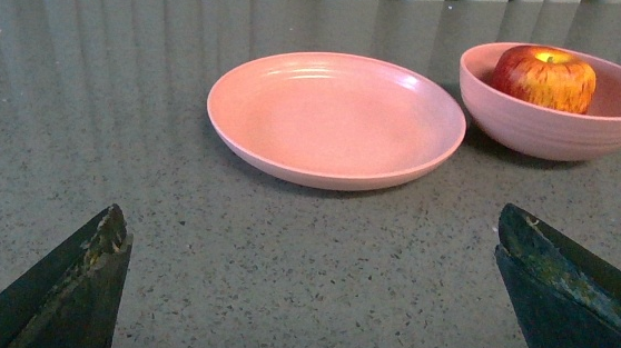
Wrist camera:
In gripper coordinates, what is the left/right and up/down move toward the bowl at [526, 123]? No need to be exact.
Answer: Right 166 mm, down 81 mm.
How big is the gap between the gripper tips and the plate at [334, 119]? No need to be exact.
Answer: Approx. 271 mm.
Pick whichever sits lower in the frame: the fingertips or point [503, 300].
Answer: Point [503, 300].
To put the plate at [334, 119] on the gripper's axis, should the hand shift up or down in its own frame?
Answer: Down.
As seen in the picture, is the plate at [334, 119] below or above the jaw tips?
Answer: Above.
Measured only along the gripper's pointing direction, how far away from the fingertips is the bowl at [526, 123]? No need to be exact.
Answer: Approx. 175 mm.
